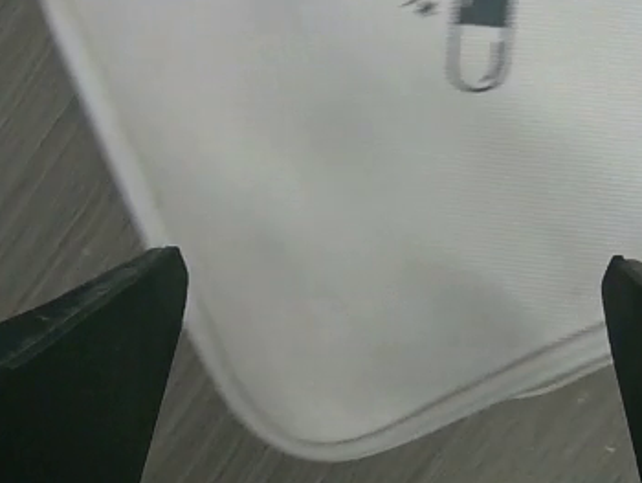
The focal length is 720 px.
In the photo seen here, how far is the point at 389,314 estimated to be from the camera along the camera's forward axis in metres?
0.22

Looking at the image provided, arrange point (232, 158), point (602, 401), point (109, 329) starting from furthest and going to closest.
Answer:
1. point (602, 401)
2. point (232, 158)
3. point (109, 329)

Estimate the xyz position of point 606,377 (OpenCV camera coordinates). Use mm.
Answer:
(117, 56, 289)

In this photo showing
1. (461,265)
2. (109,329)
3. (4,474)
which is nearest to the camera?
(4,474)

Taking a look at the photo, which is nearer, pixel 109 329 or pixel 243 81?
pixel 109 329

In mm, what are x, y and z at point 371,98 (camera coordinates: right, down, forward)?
(16, -44, 217)

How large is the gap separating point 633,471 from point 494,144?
0.17m

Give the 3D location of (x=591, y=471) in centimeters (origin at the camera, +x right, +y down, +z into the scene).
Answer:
(11.1, 9.4, 29.2)

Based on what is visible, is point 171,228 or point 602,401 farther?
point 602,401

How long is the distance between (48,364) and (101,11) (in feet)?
0.60

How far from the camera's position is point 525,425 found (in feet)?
0.98

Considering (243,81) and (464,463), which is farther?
(464,463)

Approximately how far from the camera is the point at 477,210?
0.690 feet

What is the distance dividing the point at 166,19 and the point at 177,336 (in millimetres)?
130

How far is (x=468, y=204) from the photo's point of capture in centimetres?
21.1

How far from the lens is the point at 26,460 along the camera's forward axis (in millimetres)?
94

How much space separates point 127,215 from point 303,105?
0.502ft

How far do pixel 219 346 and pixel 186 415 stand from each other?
0.12m

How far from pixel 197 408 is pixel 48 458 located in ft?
0.81

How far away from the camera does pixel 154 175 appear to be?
0.24 m

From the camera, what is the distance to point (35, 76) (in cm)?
36.0

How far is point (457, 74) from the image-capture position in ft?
0.69

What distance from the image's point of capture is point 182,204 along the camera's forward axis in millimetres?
241
